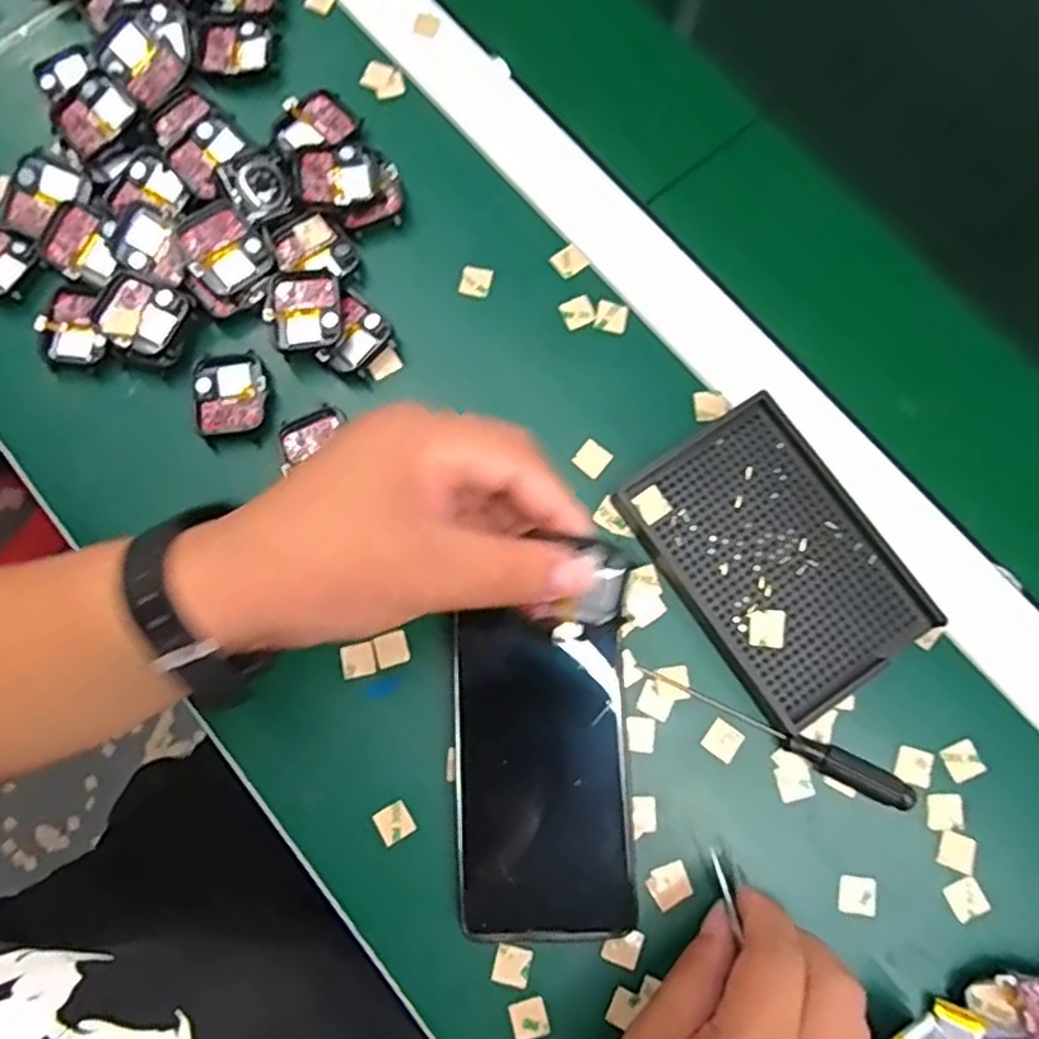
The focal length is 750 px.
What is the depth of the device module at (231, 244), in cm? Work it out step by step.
Edge pixels: (189, 217), (257, 283)
Actual size parallel to the image plane ≈ 4.9 cm
Size in the image = √((257 - 189)² + (283 - 217)²) = 95 px
Depth = focal length × actual size / size in the image = 750 × 4.9 / 95 = 38.7 cm
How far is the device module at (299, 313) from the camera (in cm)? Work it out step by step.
Edge pixels: (305, 274), (305, 352)
Actual size parallel to the image plane ≈ 4.0 cm
Size in the image = 352 - 274 = 78 px
Depth = focal length × actual size / size in the image = 750 × 4.0 / 78 = 38.5 cm
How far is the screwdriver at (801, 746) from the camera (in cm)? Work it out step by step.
Edge pixels: (644, 668), (915, 804)
Actual size parallel to the image plane ≈ 13.9 cm
Size in the image = √((915 - 644)² + (804 - 668)²) = 303 px
Depth = focal length × actual size / size in the image = 750 × 13.9 / 303 = 34.4 cm
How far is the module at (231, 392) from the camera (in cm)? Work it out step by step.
Edge pixels: (231, 354), (231, 437)
Actual size parallel to the image plane ≈ 4.2 cm
Size in the image = 437 - 354 = 83 px
Depth = focal length × actual size / size in the image = 750 × 4.2 / 83 = 38.0 cm
